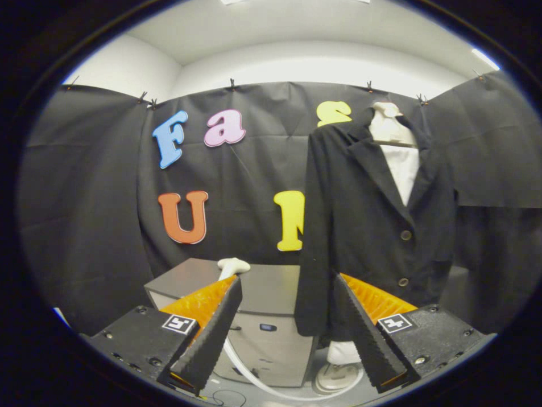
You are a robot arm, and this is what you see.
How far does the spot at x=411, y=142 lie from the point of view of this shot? Roughly 32.1 centimeters.
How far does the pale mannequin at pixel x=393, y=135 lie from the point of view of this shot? Roughly 33.6 centimeters.
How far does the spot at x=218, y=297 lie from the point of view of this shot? Roughly 10.5 centimeters.
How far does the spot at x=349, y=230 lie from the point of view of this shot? Roughly 32.7 centimeters.
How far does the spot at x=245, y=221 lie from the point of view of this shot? Roughly 82.9 centimeters.
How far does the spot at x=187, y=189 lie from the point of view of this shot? Roughly 86.0 centimeters.
